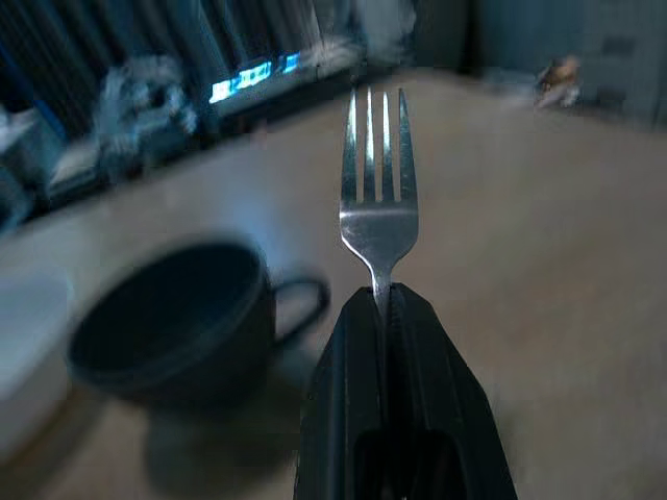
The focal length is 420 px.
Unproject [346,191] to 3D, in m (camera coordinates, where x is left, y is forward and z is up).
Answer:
(-0.004, 0.132, 0.016)

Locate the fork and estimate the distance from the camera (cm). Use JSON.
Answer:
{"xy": [379, 222], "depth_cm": 12.0}

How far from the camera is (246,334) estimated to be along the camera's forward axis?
157mm

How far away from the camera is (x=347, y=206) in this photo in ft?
0.415

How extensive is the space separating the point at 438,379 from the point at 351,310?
0.025 metres

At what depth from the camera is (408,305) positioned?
0.086 meters

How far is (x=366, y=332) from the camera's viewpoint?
3.13 inches

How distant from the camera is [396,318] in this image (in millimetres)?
84

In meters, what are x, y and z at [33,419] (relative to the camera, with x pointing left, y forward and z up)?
(0.150, 0.216, -0.088)

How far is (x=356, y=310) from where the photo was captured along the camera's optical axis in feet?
0.288

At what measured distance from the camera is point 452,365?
7.4 centimetres

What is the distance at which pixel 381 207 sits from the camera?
12.4 cm

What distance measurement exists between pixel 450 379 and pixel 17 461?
0.773 feet
